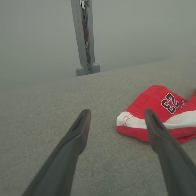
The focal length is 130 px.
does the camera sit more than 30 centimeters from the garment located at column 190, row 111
No
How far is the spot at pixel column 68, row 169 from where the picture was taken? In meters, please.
~0.069 meters
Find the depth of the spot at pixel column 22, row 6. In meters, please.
~0.451 meters
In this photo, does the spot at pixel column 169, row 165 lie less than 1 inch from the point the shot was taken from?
No
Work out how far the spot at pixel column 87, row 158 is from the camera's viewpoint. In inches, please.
~7.6 inches
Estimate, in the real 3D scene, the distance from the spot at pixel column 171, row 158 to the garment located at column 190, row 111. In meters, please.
~0.153 meters
